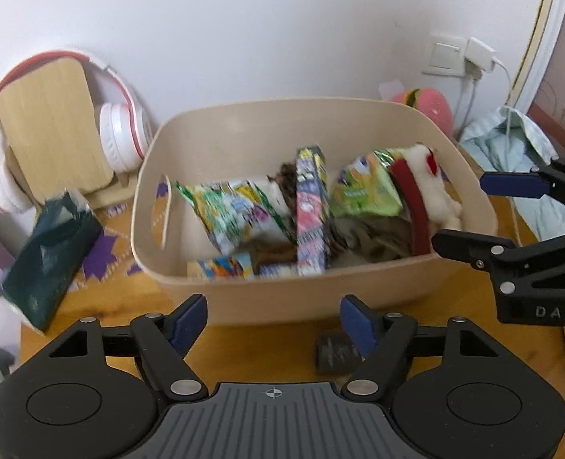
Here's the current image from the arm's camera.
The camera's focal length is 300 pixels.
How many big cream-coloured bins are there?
There is one big cream-coloured bin.
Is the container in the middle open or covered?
It is open, with its contents showing.
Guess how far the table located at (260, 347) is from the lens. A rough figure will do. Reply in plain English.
Maybe 282 mm.
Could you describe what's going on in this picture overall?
A cream-coloured bin holding colourful packets and a red and white plush-looking item sits on a wooden table against a pale wall. Around it are white headphones, a dark green packet and some crumpled light blue material. Black gripper parts reach in along the bottom edge, and another black device shows at the right.
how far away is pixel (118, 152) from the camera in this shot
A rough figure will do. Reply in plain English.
Approximately 307 mm.
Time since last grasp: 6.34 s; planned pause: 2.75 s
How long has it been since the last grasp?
6.34 s
